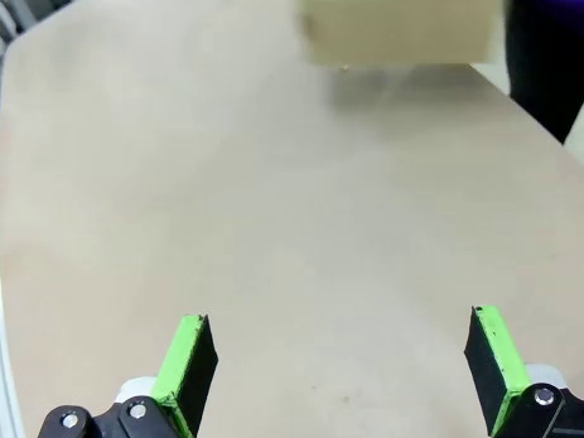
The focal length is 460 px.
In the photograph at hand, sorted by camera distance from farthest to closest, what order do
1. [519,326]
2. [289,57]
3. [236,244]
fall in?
[289,57] > [236,244] > [519,326]

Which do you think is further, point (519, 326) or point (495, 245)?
point (495, 245)

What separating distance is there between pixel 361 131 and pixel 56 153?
39.5cm

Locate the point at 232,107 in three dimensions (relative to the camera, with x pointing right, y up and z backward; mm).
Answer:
(-69, 127, -519)

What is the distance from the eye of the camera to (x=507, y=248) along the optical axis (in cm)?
36.2

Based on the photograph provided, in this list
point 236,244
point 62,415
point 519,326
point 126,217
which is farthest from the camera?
point 126,217

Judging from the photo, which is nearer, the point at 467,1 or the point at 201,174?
the point at 467,1

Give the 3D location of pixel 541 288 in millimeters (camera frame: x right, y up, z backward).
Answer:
(204, -58, -337)

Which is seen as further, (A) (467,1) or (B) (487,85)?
(B) (487,85)

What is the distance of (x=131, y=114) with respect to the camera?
1.824 ft

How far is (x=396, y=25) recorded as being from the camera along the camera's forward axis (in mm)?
382

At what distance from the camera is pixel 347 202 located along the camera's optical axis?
420mm

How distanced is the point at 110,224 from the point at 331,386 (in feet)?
0.94

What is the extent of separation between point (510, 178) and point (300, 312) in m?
0.23

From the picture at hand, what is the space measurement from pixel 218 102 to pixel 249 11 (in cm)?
19.3

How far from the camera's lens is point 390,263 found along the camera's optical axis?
38.0 centimetres

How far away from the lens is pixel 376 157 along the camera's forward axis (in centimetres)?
44.0

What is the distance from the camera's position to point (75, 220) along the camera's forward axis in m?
0.48

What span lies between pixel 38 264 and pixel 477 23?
515 mm

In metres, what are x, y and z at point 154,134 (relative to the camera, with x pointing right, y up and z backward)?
(-0.163, 0.099, -0.524)

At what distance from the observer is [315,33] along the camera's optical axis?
0.40m

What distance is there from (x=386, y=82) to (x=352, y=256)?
216 mm

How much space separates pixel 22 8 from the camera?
1.73 metres
